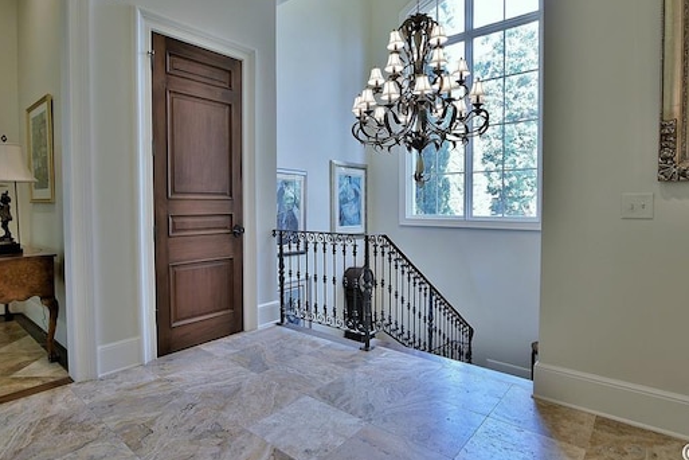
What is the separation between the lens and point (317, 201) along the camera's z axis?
227 inches

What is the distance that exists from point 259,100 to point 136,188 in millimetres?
1417

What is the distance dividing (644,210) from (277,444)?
85.4 inches

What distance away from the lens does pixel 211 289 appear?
10.8ft

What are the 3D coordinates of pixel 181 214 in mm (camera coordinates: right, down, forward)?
(-1270, -123, 3036)

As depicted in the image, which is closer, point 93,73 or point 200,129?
point 93,73

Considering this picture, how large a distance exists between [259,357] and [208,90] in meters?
2.15

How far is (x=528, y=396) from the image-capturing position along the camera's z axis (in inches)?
94.5

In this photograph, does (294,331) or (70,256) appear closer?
(70,256)

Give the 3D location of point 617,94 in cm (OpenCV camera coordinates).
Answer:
(143, -71, 211)

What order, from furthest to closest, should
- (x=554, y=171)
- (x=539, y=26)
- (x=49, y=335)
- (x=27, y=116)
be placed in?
1. (x=539, y=26)
2. (x=27, y=116)
3. (x=49, y=335)
4. (x=554, y=171)

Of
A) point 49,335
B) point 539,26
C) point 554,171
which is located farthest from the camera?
point 539,26

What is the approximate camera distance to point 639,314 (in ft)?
6.97

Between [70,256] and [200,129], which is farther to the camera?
[200,129]

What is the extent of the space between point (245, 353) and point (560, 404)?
2.12m

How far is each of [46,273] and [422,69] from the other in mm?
3402

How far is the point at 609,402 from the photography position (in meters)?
2.20

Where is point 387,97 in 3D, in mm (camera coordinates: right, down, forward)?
(373, -1168, 3462)

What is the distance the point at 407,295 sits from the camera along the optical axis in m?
6.40

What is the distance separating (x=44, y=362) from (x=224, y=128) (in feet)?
7.21

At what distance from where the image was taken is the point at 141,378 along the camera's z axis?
2.58 metres

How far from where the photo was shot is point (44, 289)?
9.01 feet

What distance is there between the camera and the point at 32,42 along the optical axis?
3.35 metres
